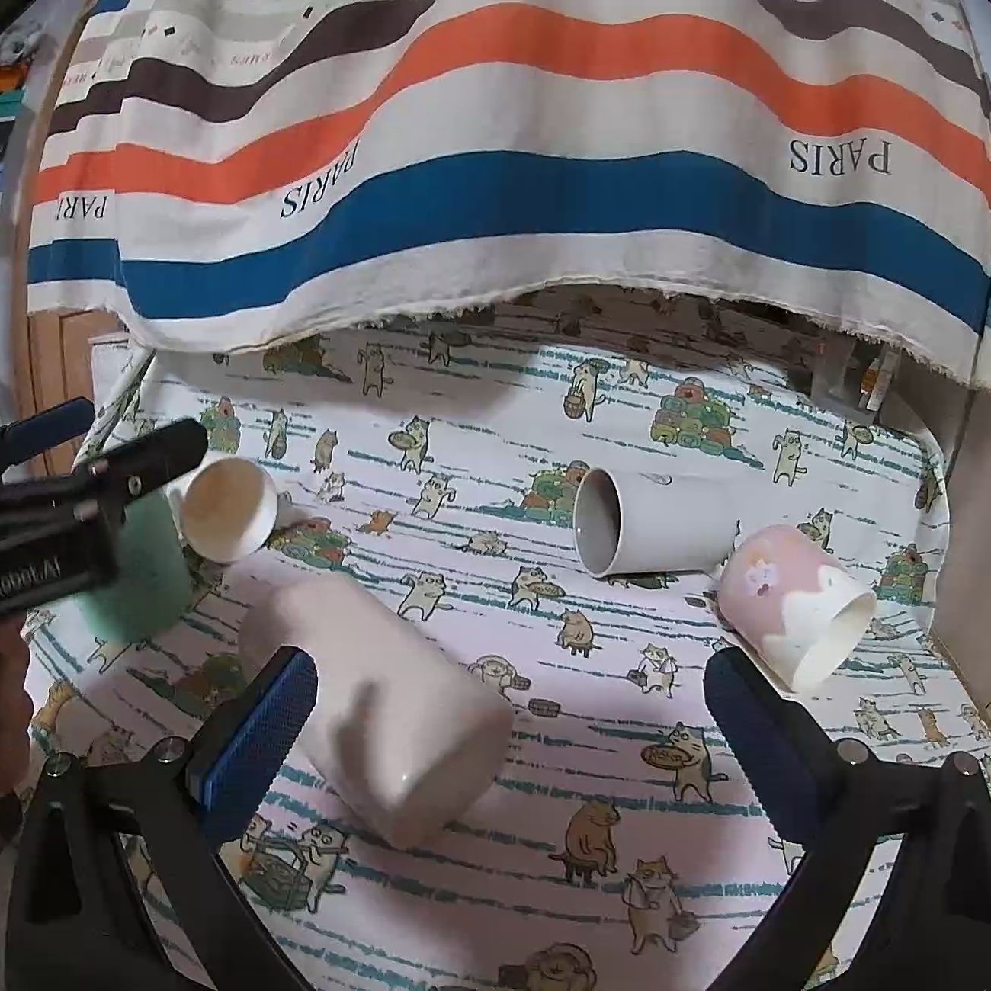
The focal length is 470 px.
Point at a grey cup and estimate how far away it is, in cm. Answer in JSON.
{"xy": [645, 523], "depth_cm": 31.0}
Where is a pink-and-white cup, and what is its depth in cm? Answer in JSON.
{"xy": [797, 610], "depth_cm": 23.3}
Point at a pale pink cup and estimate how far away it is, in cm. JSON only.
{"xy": [382, 702], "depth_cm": 14.6}
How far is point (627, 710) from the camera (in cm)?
23.3
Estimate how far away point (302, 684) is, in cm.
9.8
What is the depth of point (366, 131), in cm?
25.7
